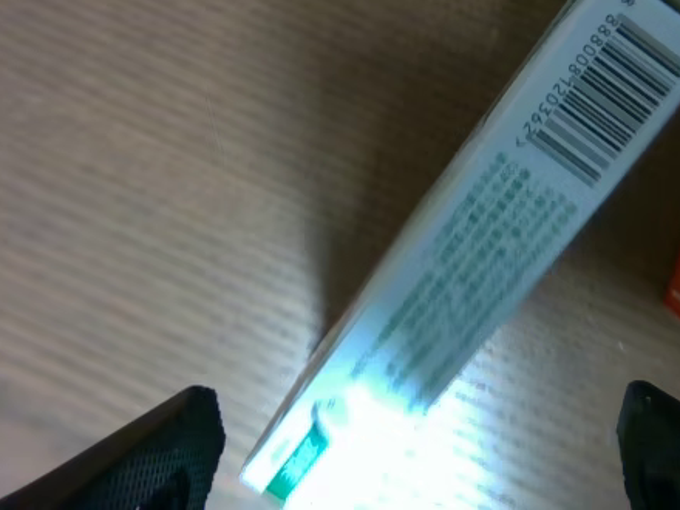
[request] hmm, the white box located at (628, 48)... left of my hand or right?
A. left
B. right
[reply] B.
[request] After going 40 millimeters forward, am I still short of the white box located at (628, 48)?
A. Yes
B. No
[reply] B.
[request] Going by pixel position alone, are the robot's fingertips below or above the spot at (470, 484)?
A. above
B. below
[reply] A.
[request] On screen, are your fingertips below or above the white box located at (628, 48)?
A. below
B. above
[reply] A.
